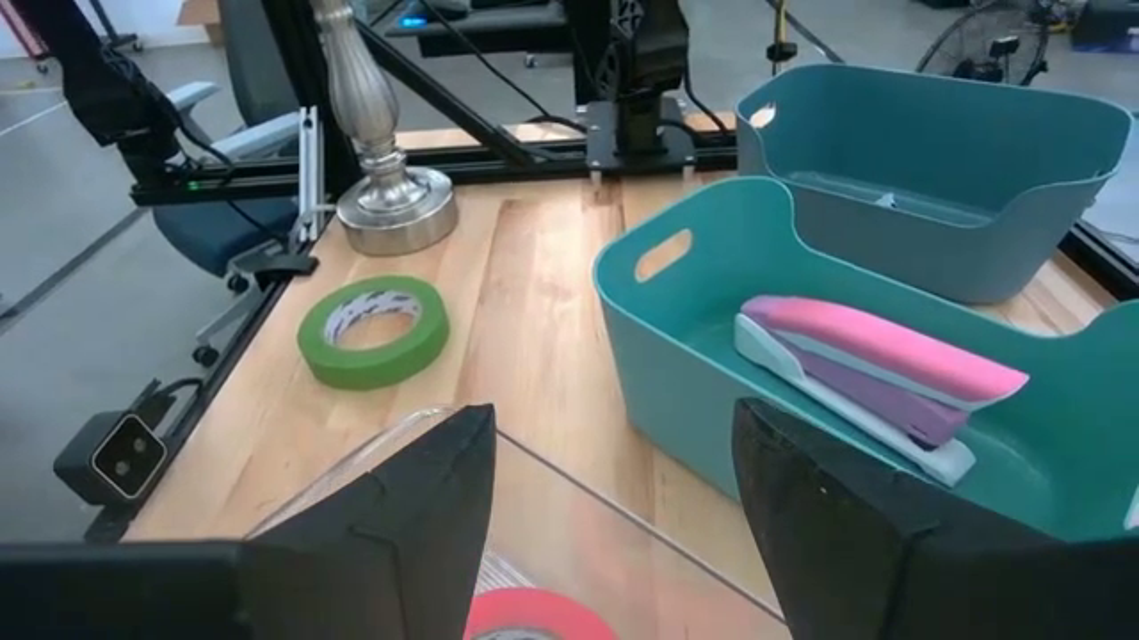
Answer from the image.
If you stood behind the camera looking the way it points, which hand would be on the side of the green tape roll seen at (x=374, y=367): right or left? left
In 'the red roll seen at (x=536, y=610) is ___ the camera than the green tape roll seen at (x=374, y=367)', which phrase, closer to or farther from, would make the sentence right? closer to
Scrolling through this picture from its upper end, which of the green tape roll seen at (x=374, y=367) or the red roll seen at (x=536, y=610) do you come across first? the green tape roll
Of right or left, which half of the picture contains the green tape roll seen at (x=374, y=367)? left
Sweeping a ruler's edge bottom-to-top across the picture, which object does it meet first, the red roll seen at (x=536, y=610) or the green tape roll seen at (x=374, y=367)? the red roll
